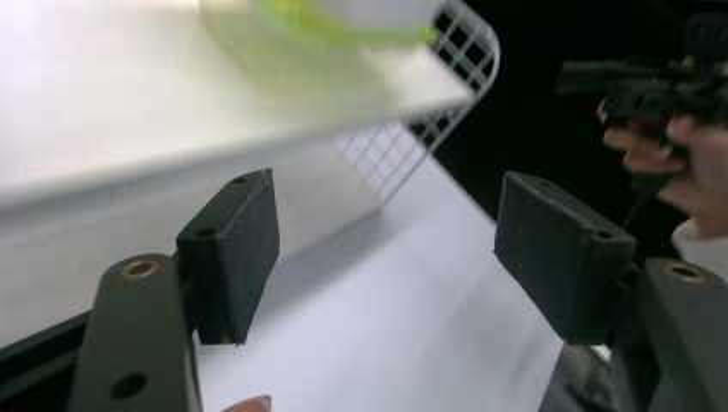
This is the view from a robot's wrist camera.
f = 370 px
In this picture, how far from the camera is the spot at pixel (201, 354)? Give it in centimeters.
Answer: 29.6 cm or so.
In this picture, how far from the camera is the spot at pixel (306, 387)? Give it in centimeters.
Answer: 32.0 cm or so.
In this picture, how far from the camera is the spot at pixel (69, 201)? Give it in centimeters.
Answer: 13.2 cm or so.
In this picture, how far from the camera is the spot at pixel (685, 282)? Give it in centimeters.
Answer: 6.6 cm or so.
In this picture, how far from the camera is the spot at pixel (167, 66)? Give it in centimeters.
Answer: 18.3 cm or so.
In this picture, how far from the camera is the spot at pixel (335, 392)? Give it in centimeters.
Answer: 33.0 cm or so.
